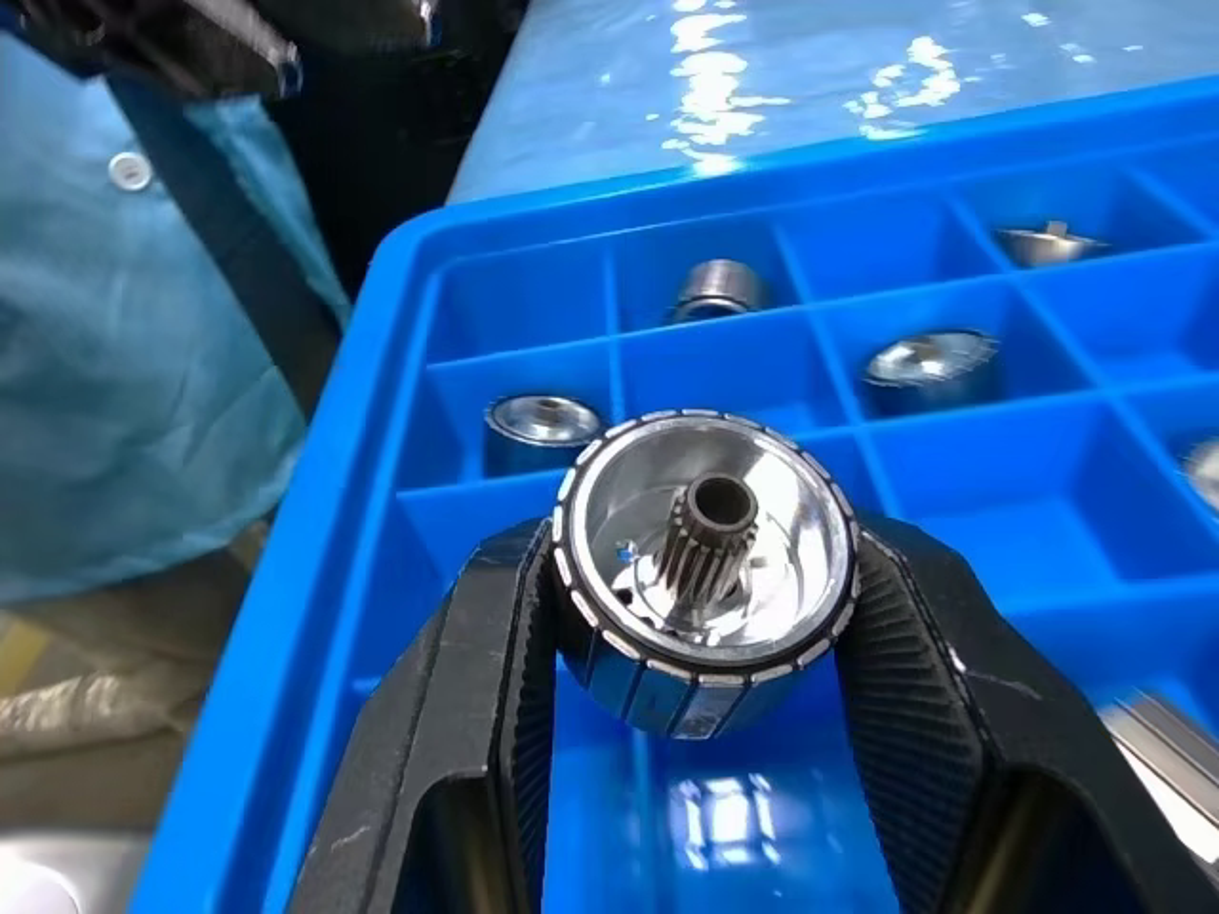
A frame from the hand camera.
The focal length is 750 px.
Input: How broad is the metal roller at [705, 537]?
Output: 3.2cm
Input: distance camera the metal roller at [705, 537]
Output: 7.7cm
